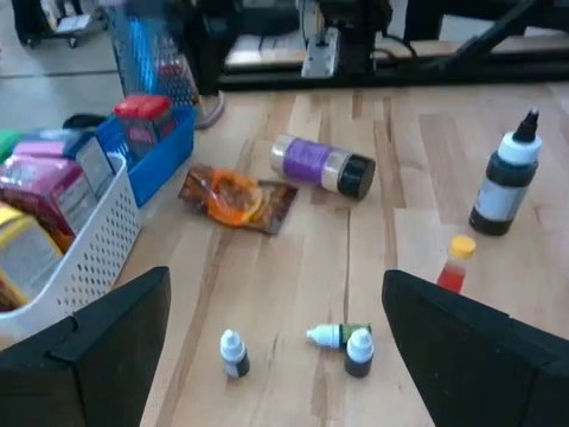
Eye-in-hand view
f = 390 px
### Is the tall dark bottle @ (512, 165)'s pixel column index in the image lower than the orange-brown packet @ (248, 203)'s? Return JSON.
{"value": "no"}

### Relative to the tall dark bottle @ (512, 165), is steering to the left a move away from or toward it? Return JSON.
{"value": "away from"}

